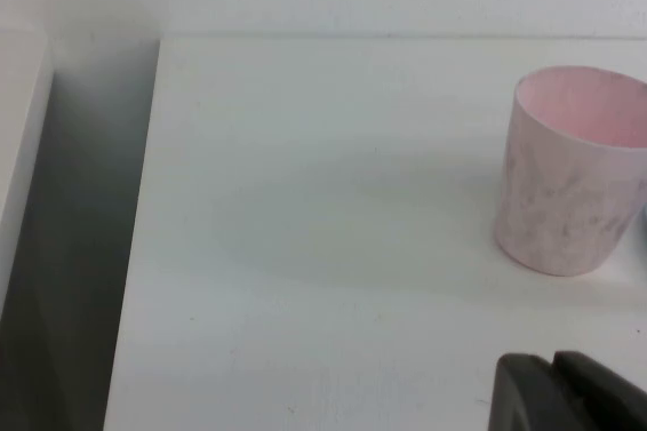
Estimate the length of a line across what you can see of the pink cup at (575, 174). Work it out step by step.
Actual size ≈ 10.5 cm
Endpoints: (562, 276), (590, 68)
Apparent size = sqrt((590 - 562)^2 + (276 - 68)^2) = 210 px
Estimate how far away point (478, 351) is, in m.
0.316
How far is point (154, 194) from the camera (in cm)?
39.9
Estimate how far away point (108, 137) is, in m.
0.624
